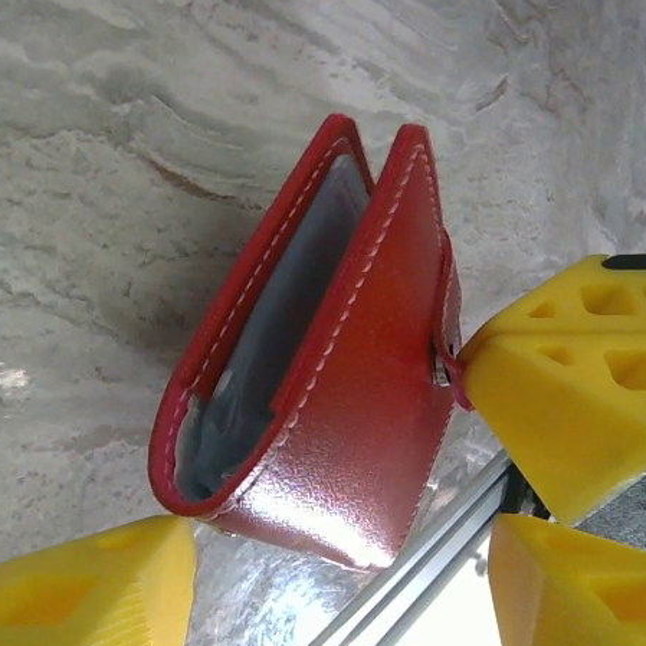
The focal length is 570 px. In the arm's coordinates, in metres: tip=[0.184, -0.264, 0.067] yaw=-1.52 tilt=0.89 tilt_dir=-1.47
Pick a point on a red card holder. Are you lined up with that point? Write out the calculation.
Red card holder: pixel (331, 482)
Spot straight below the gripper: (298, 520)
Gap right in the picture: about 0.008 m
Gap up in the picture: about 0.004 m
Picture right, in the arm's axes = (cos(yaw), sin(yaw)) = (cos(-1.52), sin(-1.52)) = (0.051, -0.999)
Picture up, in the arm's axes = (-sin(yaw), cos(yaw)) = (0.999, 0.051)
Move = gap right * picture right + gap up * picture up = 0.008 * (0.051, -0.999) + 0.004 * (0.999, 0.051) = (0.004, -0.008) m
New position = tip + move = (0.184, -0.264) + (0.004, -0.008) = (0.188, -0.272) m
Distance to move = sqrt(0.004^2 + (-0.008)^2) = 0.009 m
Lined up (within 0.02 m)? 0.009 < 0.02, so yes
